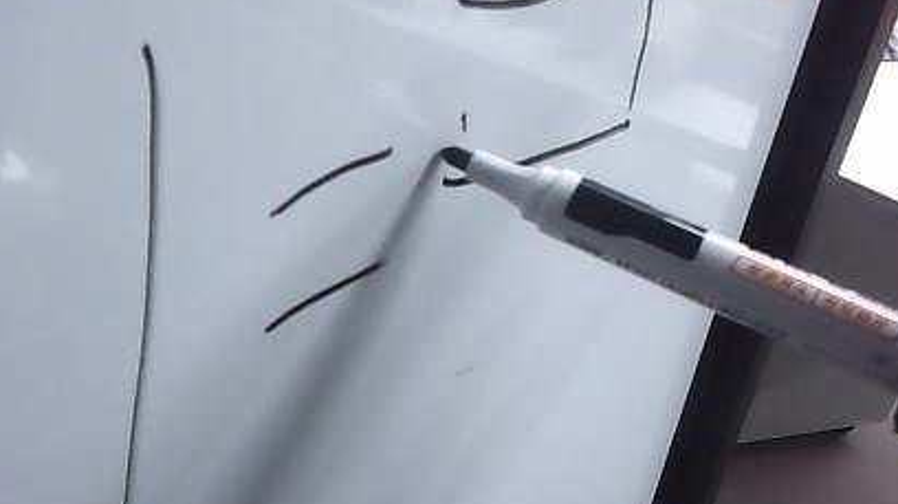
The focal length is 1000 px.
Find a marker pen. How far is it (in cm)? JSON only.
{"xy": [714, 269], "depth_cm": 20.5}
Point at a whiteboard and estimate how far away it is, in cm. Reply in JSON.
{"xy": [410, 472], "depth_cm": 28.3}
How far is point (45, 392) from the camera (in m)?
0.173
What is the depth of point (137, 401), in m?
0.190
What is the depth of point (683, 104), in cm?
30.5
